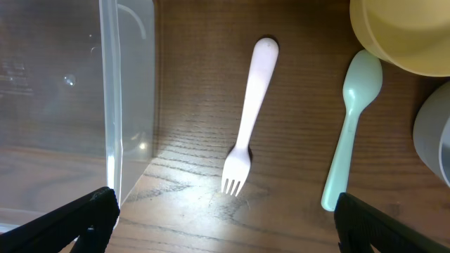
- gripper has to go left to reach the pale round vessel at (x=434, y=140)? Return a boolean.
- false
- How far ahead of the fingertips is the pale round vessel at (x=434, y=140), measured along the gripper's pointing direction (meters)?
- Close to 0.084 m.
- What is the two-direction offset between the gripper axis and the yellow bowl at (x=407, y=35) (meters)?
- It's 0.158 m right and 0.061 m up in the gripper's frame.
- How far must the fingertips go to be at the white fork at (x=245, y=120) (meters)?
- I estimate 0.131 m.
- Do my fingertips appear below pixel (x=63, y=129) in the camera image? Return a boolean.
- True.
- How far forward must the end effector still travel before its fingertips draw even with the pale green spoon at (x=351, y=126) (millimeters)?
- Around 122 mm forward.
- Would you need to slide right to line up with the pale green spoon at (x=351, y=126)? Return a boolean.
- true
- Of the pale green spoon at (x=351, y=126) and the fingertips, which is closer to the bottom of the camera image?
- The fingertips are nearer the bottom of the camera image than the pale green spoon at (x=351, y=126).
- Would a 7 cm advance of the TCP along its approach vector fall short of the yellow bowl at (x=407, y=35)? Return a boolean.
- true
